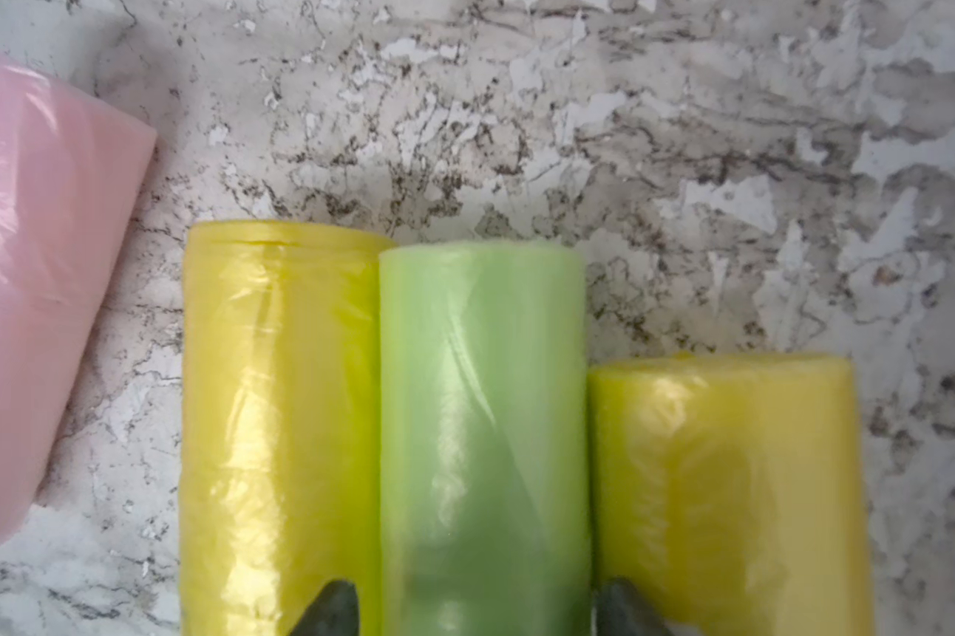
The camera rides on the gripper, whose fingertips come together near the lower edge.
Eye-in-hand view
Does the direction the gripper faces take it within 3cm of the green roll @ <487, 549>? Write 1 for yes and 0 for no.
1
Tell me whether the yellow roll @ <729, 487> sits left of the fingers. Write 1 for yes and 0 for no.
0
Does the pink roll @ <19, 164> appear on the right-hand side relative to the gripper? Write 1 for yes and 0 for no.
0
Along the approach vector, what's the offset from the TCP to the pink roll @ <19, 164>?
Around 2.5in forward.
